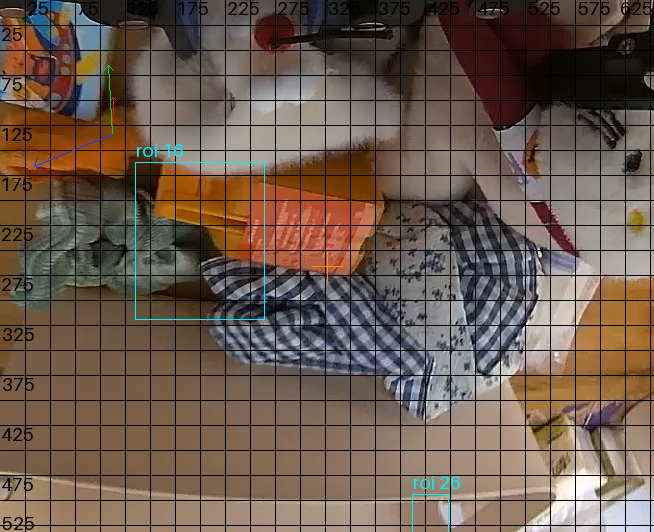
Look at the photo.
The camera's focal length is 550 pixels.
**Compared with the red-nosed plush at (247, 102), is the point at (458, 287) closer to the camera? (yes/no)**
no

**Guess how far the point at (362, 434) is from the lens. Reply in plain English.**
0.231m.

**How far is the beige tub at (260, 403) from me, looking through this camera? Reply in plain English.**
That's 0.228m.

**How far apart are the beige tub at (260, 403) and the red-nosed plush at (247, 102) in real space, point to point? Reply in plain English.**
About 0.136m apart.

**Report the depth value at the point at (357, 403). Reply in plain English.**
The depth is 0.244m.

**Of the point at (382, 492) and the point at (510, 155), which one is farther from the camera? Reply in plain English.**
I think the point at (382, 492).

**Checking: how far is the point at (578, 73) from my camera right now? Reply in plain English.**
That's 0.126m.

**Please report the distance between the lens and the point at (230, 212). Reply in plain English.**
The camera is 0.181m from the point at (230, 212).

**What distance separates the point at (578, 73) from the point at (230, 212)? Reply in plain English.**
Approximately 0.117m.

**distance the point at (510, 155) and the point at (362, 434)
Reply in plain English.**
Straight line: 0.136m.

